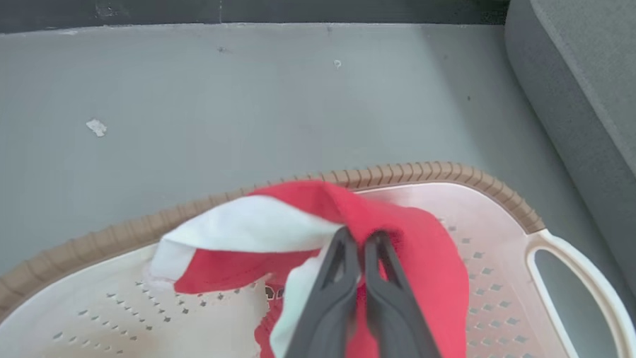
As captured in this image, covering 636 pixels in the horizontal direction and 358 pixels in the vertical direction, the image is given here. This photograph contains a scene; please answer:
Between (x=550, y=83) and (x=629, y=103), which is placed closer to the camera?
(x=629, y=103)

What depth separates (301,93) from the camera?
1.325ft

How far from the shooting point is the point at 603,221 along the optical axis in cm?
34.1

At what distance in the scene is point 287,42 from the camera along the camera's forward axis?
0.428m

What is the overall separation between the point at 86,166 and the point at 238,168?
123 millimetres

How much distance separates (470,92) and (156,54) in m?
0.400

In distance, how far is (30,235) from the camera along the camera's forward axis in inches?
11.20

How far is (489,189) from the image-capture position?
0.193 metres

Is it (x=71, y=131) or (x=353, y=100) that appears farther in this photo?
(x=353, y=100)

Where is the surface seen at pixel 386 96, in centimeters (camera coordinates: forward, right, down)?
(43.8, 8.9, -10.5)

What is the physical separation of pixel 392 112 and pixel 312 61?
0.116 metres

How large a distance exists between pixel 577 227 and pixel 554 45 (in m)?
0.251

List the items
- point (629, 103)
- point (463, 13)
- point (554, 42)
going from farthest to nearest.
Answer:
point (463, 13) → point (554, 42) → point (629, 103)

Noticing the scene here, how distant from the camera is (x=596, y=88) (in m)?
0.316

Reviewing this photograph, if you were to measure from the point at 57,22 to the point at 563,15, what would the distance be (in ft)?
1.659

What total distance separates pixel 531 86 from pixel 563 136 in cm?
7.2

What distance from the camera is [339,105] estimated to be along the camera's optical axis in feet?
1.350

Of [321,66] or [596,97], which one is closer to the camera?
[596,97]

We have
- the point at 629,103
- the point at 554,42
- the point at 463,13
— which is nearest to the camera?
the point at 629,103

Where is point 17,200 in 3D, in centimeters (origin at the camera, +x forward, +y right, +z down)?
(29.2, -23.2, 1.7)

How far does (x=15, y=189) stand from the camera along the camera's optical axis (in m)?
0.295

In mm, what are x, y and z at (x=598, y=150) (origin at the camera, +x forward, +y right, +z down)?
(324, 295, -31)

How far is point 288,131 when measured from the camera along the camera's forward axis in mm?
380
